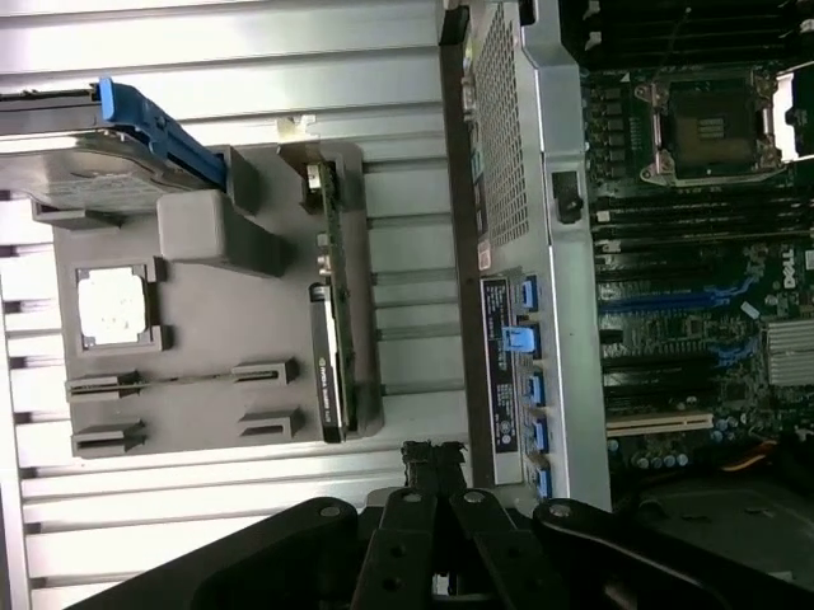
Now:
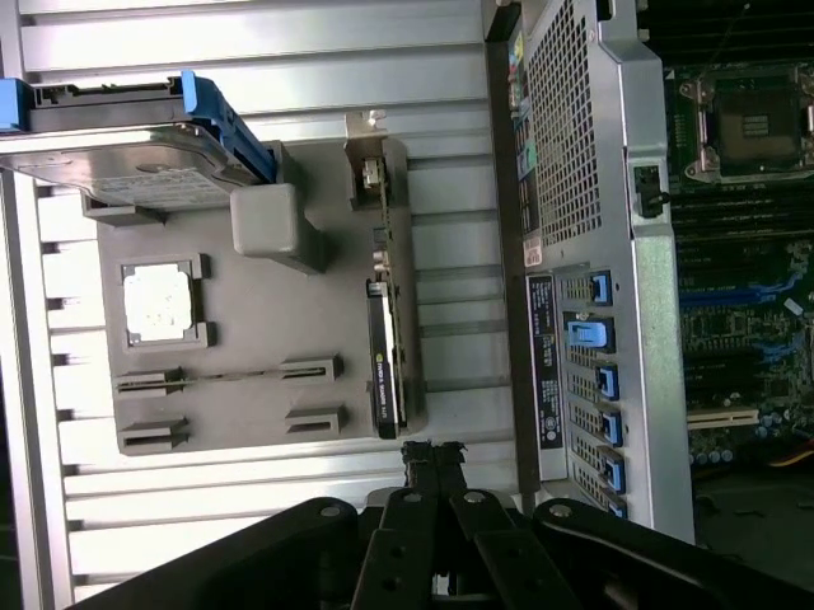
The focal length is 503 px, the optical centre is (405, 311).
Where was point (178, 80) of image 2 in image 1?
[98, 87]
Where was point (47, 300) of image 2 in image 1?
[5, 303]
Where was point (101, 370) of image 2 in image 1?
[58, 373]
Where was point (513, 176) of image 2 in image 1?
[467, 179]
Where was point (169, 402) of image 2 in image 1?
[126, 405]
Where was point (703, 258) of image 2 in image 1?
[659, 261]
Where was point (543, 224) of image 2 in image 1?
[490, 227]
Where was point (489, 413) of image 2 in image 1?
[445, 416]
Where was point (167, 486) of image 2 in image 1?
[124, 488]
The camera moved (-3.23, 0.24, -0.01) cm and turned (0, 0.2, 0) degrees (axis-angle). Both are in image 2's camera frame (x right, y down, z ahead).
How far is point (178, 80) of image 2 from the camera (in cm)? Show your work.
In image 1: (98, 87)
Lens distortion: small
Corrected for the turn = (98, 87) rotated by (0, -0.2, 0) degrees = (96, 87)
Parallax in x = 96 - 178 = -82 px
Pixels from centre = 96 - 405 = -309 px
Depth = (focal length * move right - pixels from centre * move ahead) / parallax = (503 * (-3.23) - (-309) * (-0.01)) / (-82) = (-1624.69 - 3.09) / (-82) = -1627.78 / (-82) = 19.9 cm
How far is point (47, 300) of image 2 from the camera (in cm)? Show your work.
In image 1: (5, 303)
Lens distortion: small
Corrected for the turn = (5, 303) rotated by (0, -0.2, 0) degrees = (2, 303)
Parallax in x = 2 - 47 = -45 px
Pixels from centre = 2 - 405 = -403 px
Depth = (focal length * move right - pixels from centre * move ahead) / parallax = (503 * (-3.23) - (-403) * (-0.01)) / (-45) = (-1624.69 - 4.03) / (-45) = -1628.72 / (-45) = 36.2 cm
